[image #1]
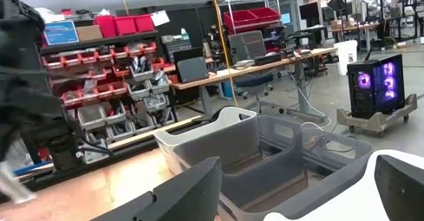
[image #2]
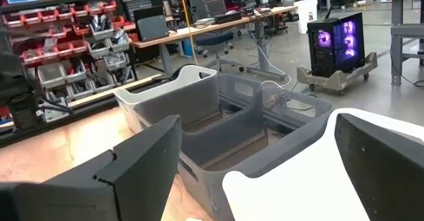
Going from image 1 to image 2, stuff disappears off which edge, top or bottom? Top.
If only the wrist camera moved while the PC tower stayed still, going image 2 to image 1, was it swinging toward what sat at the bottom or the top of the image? The top.
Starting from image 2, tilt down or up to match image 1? Up.
